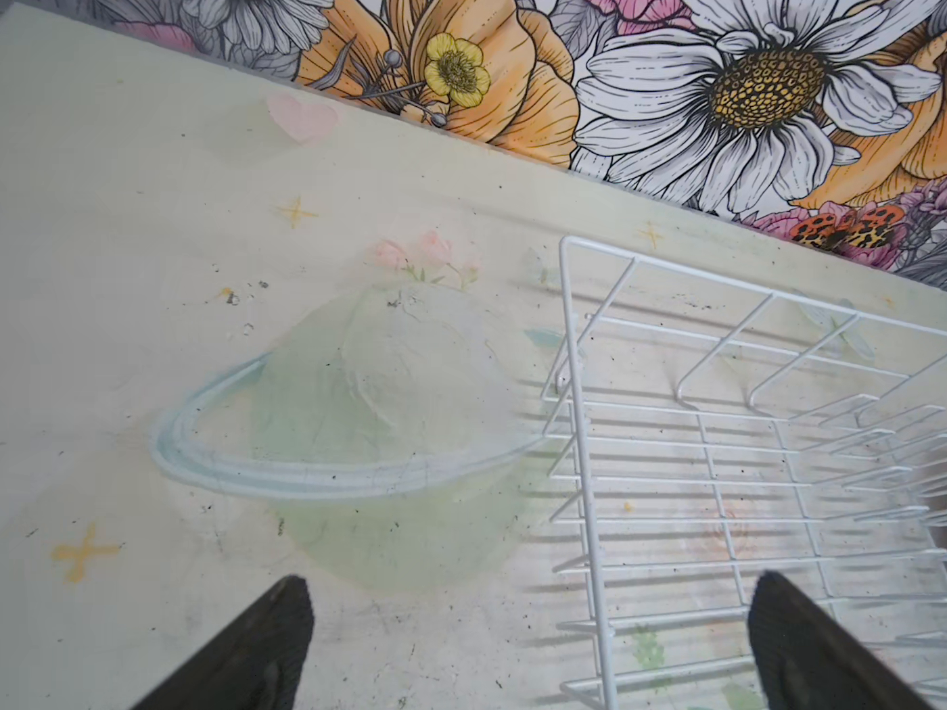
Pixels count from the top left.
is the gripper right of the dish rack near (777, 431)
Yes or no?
No.
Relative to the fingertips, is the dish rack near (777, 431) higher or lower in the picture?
In the picture, the dish rack near (777, 431) appears higher than the fingertips.
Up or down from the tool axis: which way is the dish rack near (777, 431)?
For pointing at the dish rack near (777, 431), the required vertical shift in the tool frame is down.
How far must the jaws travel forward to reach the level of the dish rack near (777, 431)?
The remaining forward travel before the fingers are even with the dish rack near (777, 431) is 10.4 in.
